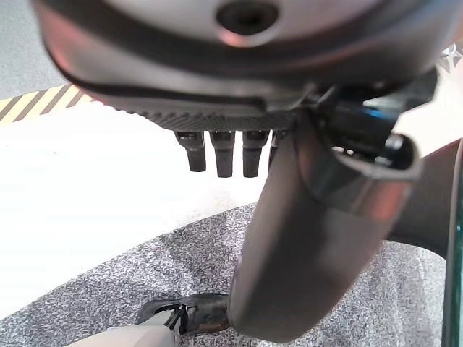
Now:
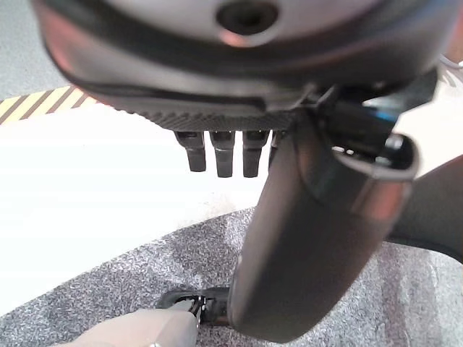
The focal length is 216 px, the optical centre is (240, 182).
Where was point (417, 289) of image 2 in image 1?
[404, 282]
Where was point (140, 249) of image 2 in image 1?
[118, 258]
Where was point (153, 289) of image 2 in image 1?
[132, 300]
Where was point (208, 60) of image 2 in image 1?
on the gripper
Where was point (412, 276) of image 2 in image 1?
[400, 270]
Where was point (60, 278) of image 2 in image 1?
[34, 294]
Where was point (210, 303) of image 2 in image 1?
[191, 311]
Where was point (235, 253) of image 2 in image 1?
[218, 257]
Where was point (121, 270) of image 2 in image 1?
[98, 281]
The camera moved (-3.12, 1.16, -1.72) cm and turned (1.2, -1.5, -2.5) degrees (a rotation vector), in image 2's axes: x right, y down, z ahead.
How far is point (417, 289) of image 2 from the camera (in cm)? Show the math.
In image 1: (404, 282)
Lens distortion: small
Without the rotation = (404, 282) rotated by (-1.2, 1.5, 2.5) degrees = (410, 297)
Shift in y = 297 - 289 = 8 px, too small to triangulate
Depth by eye ~ 54.4 cm
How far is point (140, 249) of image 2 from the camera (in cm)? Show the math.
In image 1: (118, 258)
Lens distortion: small
Without the rotation = (118, 258) rotated by (-1.2, 1.5, 2.5) degrees = (121, 257)
Shift in x = 121 - 140 = -19 px
Pixels from centre = 121 - 240 = -119 px
Depth = (focal length * move right - pixels from centre * move ahead) / shift = (216 * (-3.12) - (-119) * (-1.72)) / (-19) = (-673.92 - 204.68) / (-19) = -878.6 / (-19) = 46.2 cm
